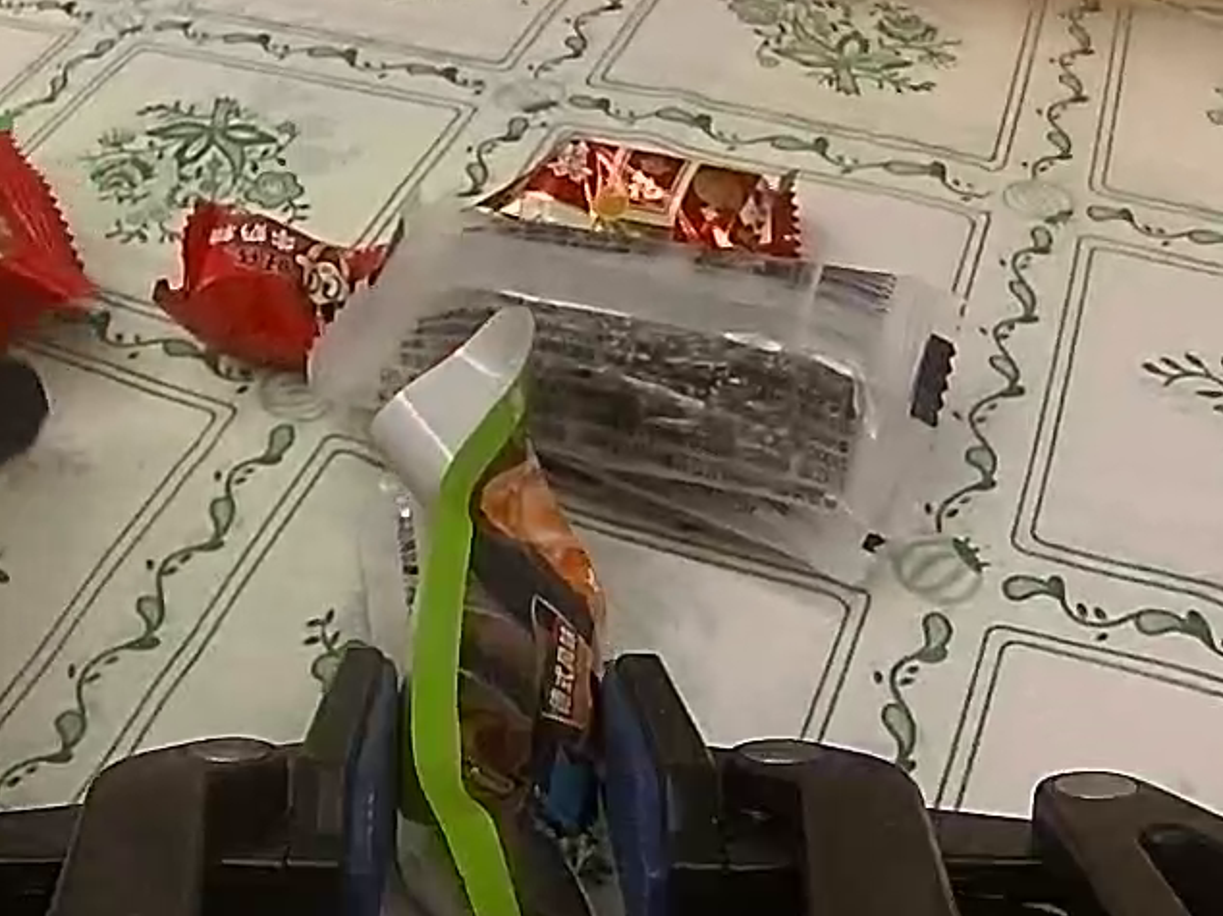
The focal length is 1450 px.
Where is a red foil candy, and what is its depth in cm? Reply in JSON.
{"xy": [261, 286], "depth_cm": 21.9}
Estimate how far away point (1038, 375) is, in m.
0.21
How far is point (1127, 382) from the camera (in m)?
0.21
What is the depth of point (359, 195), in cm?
26.2
